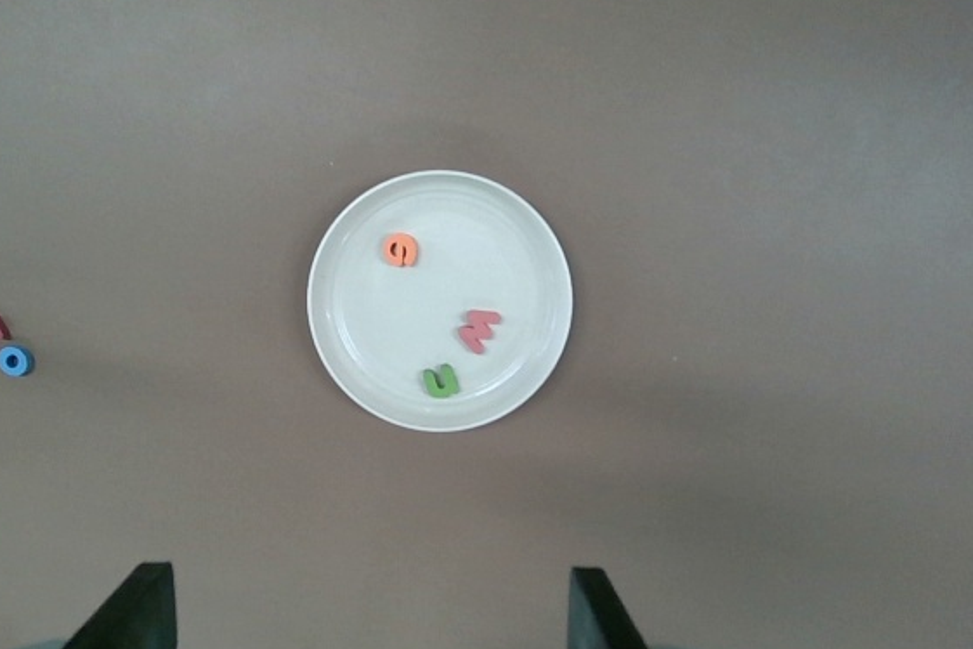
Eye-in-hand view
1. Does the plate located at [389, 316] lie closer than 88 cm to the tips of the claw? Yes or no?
Yes.
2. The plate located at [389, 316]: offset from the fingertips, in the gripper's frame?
Left: 1.2 cm, then up: 3.4 cm, then forward: 36.8 cm.
